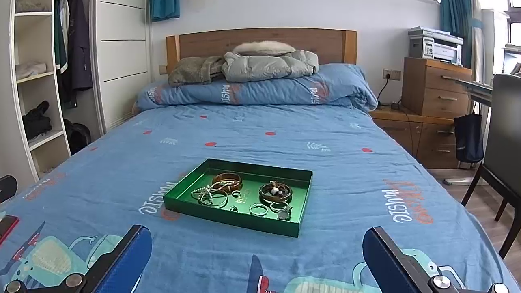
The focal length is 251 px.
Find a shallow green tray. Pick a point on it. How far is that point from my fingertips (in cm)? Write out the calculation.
Where the fingertips would meet: at (259, 223), depth: about 12.9 cm
Shallow green tray: at (186, 179), depth: about 60.8 cm
Ahead = object depth - fingertip depth = 60.8 - 12.9 = 47.9 cm
Right of the fingertips: about -17.8 cm
Down from the fingertips: about 2.8 cm
Total distance = sqrt(ahead^2 + right^2 + down^2) = sqrt(47.9^2 + (-17.8)^2 + 2.8^2) = 51.2 cm
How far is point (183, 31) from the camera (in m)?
1.913
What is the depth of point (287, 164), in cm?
74.5
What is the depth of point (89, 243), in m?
0.413
